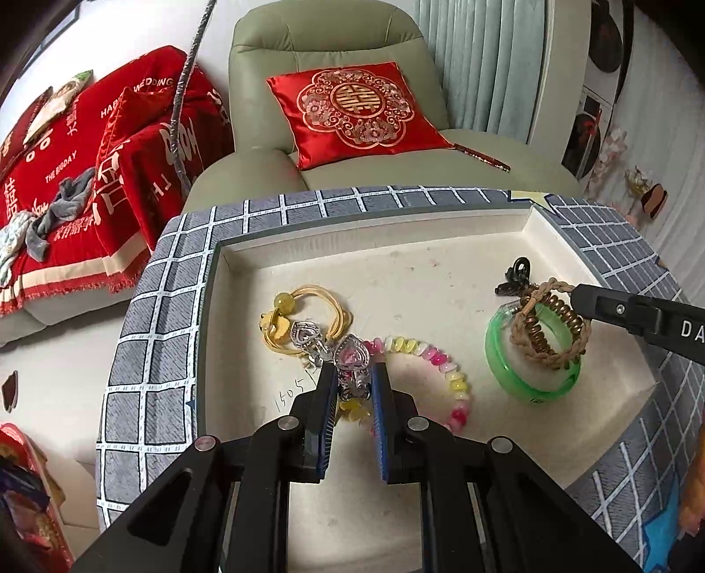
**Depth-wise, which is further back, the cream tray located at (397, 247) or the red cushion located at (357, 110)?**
red cushion

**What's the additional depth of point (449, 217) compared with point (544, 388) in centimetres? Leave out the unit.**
7.3

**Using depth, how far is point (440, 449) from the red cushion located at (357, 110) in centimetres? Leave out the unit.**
72.2

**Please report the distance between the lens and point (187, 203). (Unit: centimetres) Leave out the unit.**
38.8

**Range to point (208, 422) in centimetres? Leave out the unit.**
10.5

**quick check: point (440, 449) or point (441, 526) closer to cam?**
point (441, 526)

